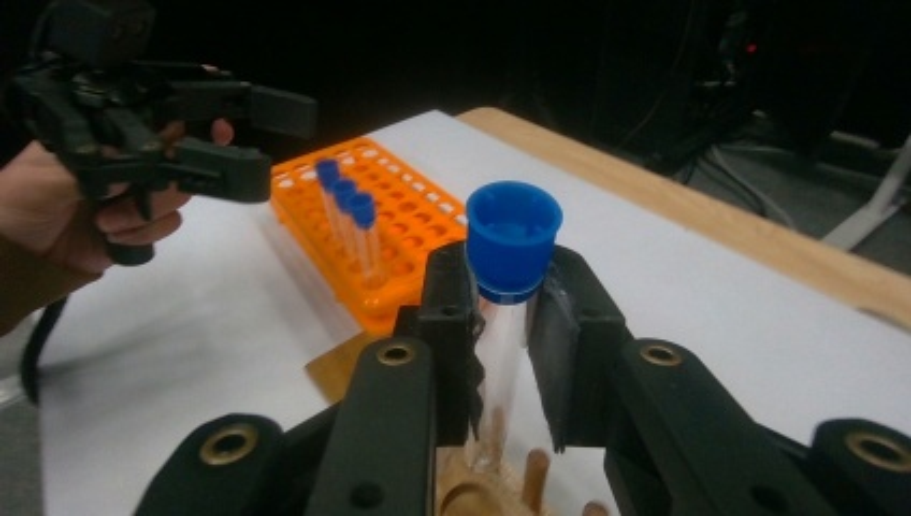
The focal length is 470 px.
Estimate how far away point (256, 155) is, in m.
0.20
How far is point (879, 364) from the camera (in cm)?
30.6
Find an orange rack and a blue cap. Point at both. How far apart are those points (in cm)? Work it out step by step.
Orange rack: at (422, 220), depth ≈ 39.5 cm
Blue cap: at (514, 209), depth ≈ 7.6 cm
Offset in the image plane ≈ 4.4 cm
Depth offset = 39.5 - 7.6 = 31.9 cm
Distance = √(offset in the image plane² + depth offset²) = √(4.4² + 31.9²) = 32.2 cm
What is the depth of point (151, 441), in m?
0.30
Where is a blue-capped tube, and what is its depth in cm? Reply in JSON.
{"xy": [362, 205], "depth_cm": 28.0}
